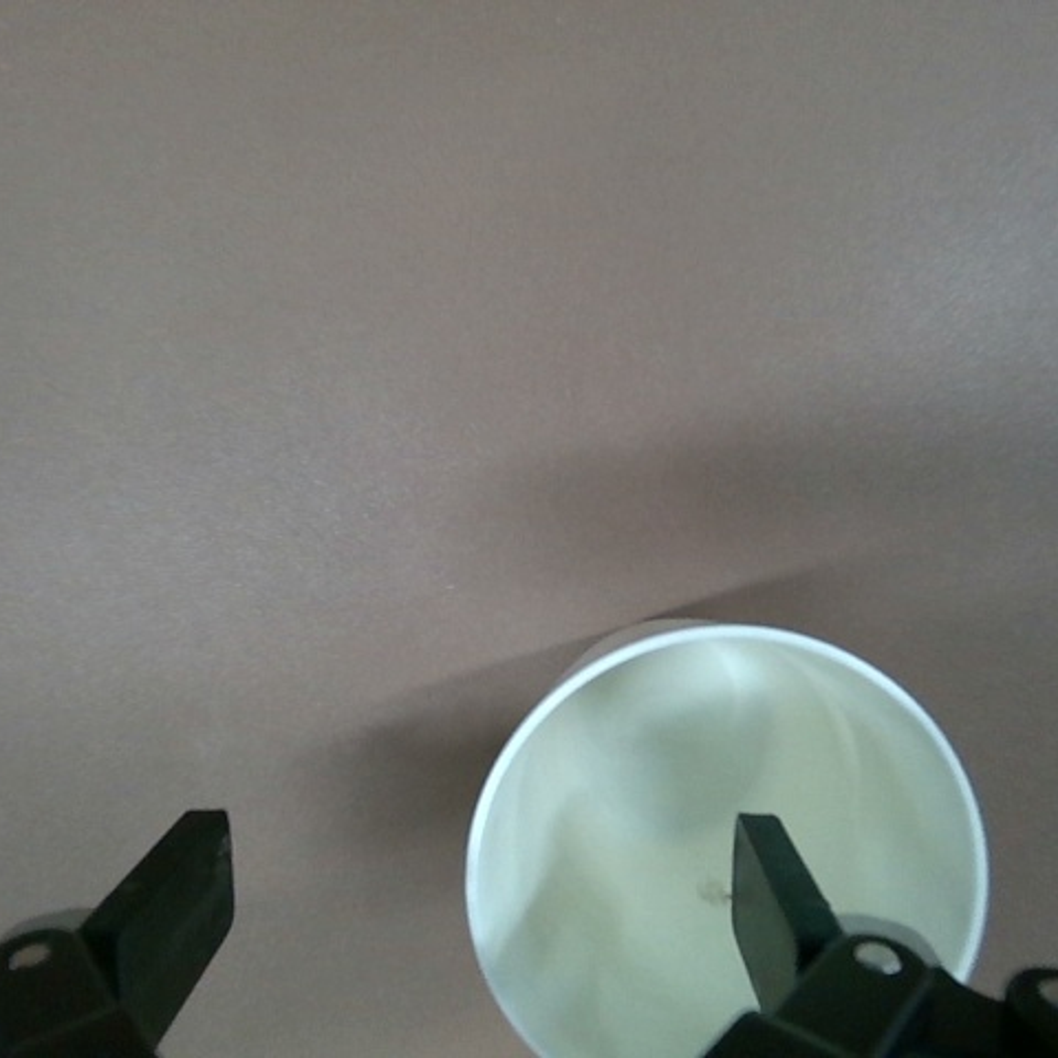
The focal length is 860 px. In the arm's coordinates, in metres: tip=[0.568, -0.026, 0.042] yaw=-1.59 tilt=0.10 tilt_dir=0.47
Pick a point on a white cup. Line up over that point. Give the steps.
White cup: at (688, 726)
Going straight down, the gripper lands at: (482, 861)
Gap right in the picture ≈ 0.046 m
Gap up in the picture ≈ 0.016 m
Picture right, in the arm's axes = (cos(yaw), sin(yaw)) = (cos(-1.59), sin(-1.59)) = (-0.019, -1.000)
Picture up, in the arm's axes = (-sin(yaw), cos(yaw)) = (1.000, -0.019)
Move = gap right · picture right + gap up · picture up = 0.046 · (-0.019, -1.000) + 0.016 · (1.000, -0.019) = (0.015, -0.046) m
Goal = tip + move = (0.568, -0.026) + (0.015, -0.046) = (0.583, -0.072) m
Length of the move = √(0.015² + (-0.046)²) = 0.048 m
Lined up before moving (within 0.02 m)? 0.048 ≥ 0.02, so no
